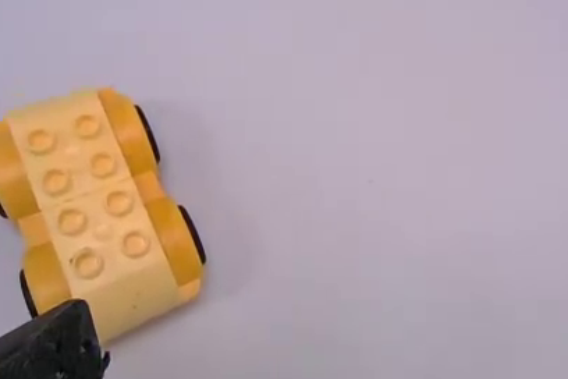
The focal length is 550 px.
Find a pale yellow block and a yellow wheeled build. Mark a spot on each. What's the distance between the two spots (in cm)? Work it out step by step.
Pale yellow block: pixel (63, 135), depth ≈ 19.3 cm
Yellow wheeled build: pixel (70, 163), depth ≈ 19.1 cm
Gap in the image plane ≈ 1.0 cm
Depth gap = 19.3 − 19.1 = 0.2 cm
Distance = √(gap in the image plane² + depth gap²) = √(1.0² + 0.2²) = 1.0 cm
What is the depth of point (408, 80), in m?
0.298
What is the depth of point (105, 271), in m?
0.183
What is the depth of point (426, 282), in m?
0.256
